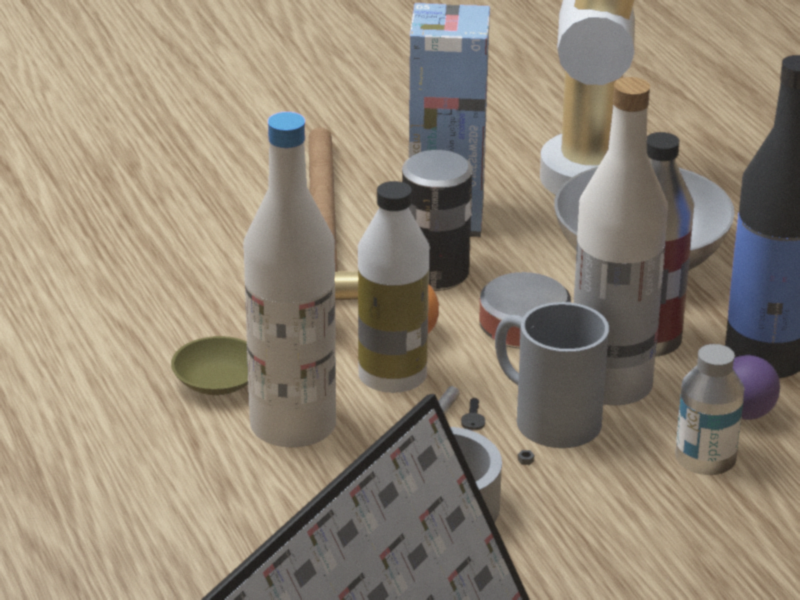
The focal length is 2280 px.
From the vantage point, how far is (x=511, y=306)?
2100 mm

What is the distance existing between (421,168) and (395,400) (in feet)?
0.778

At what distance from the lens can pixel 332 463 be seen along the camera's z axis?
195.7 centimetres

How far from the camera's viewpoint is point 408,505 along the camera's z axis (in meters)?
1.692

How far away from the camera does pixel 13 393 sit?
6.690ft

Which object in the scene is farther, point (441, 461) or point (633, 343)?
point (633, 343)

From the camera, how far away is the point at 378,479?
167.3cm

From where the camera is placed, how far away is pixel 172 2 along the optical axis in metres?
2.704

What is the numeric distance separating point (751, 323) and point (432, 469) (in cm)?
44.8

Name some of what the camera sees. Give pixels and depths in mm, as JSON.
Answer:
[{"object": "bowl", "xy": [212, 365], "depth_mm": 2071}, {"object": "key", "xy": [473, 417], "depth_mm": 2008}]

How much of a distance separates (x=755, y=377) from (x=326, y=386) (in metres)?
0.372

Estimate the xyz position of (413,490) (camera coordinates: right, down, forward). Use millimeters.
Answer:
(10, 142, 1699)

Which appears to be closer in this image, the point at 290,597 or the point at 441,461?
the point at 290,597

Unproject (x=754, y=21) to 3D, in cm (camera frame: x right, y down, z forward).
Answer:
(41.5, -32.6, 267.4)

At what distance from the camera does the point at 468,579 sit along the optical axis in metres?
1.730

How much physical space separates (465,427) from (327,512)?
1.274 feet

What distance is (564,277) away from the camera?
2207 mm

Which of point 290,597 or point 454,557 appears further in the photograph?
point 454,557
